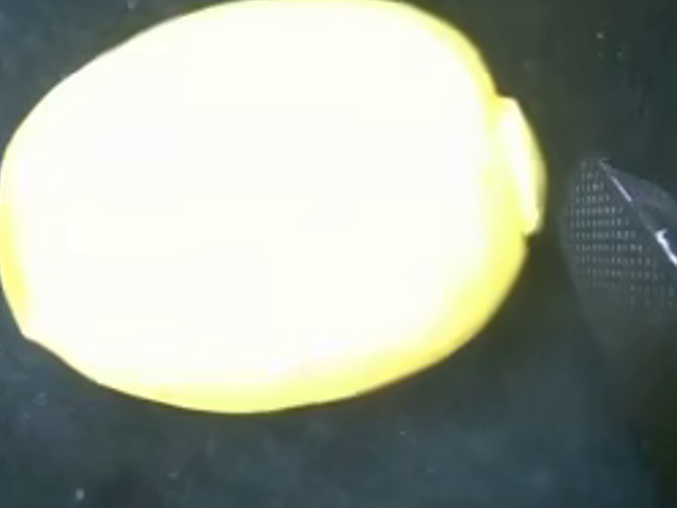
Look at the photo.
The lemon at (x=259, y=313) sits 11.8 cm from the camera.
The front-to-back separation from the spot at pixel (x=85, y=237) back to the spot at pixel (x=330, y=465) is 5.5 cm.
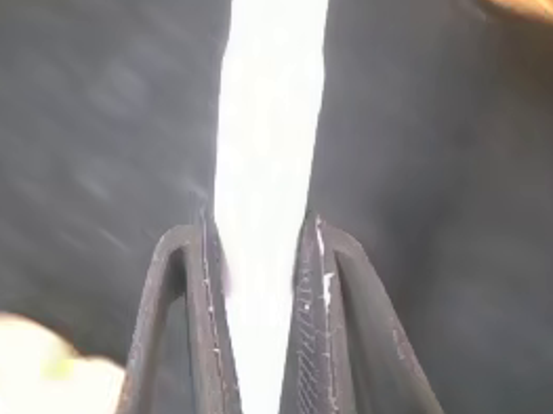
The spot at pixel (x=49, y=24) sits 22.4 cm from the camera.
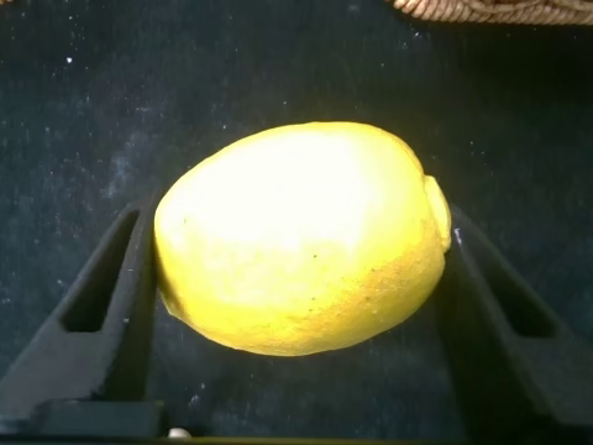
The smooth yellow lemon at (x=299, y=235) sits 8.5 cm from the camera.
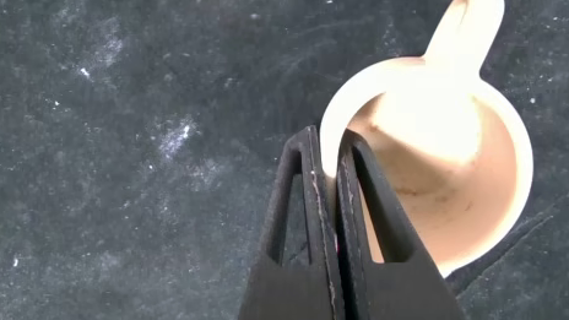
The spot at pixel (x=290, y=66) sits 12.7 cm from the camera.
